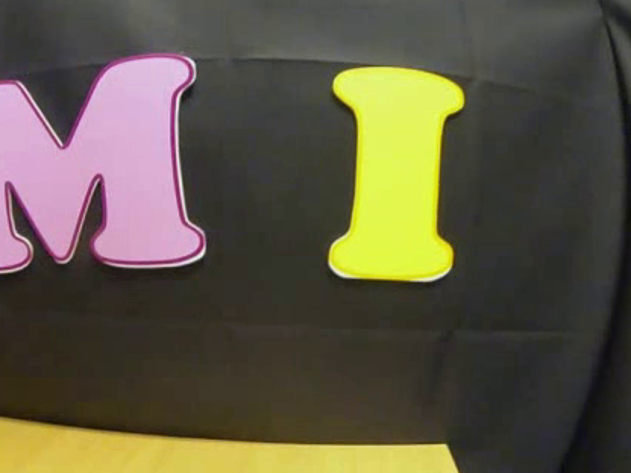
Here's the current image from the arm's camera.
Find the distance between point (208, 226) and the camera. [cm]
57.9 cm or so.
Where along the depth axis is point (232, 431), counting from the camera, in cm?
Somewhere near 65.6 cm.
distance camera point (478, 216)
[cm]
59.1 cm.
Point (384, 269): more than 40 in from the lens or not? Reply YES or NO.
NO
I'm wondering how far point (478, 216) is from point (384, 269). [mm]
It comes to 144 mm.
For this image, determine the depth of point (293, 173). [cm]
57.3 cm from the camera.
